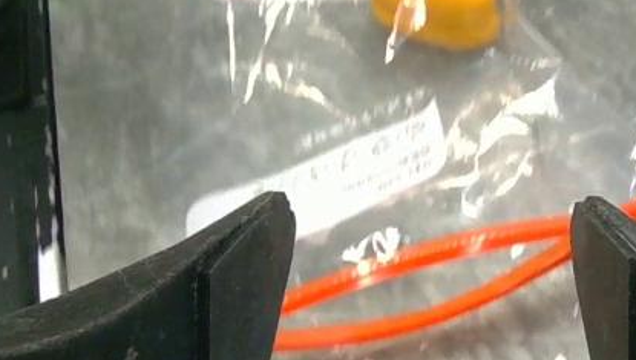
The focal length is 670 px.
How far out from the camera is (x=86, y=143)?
1.412 ft

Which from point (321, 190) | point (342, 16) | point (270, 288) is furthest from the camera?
point (342, 16)

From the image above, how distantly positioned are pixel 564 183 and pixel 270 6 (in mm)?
234

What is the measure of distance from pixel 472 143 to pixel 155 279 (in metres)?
0.311

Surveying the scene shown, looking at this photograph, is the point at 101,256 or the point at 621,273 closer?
the point at 621,273

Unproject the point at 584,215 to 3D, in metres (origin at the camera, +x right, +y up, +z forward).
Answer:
(0.053, -0.007, 0.126)

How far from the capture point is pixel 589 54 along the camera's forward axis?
40.8 centimetres

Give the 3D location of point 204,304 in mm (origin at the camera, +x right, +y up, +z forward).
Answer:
(-16, -18, 106)

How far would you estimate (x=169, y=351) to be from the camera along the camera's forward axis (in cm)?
9.5

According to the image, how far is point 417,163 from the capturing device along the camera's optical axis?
0.310m

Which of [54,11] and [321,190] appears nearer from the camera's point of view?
[321,190]

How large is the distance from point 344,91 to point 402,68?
4.0 cm

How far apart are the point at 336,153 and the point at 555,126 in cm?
13.9

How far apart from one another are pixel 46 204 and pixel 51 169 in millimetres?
24

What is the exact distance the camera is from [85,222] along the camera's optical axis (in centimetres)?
40.2

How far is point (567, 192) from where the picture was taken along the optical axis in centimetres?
36.2

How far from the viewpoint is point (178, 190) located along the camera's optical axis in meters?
0.403

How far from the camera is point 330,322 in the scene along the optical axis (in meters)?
0.349

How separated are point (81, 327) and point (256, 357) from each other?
53 millimetres

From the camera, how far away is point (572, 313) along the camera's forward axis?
328 millimetres

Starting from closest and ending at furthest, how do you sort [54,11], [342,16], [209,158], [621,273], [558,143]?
1. [621,273]
2. [558,143]
3. [209,158]
4. [342,16]
5. [54,11]

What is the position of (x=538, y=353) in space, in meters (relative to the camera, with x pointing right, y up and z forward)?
(0.109, -0.086, 0.322)

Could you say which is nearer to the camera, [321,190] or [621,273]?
[621,273]
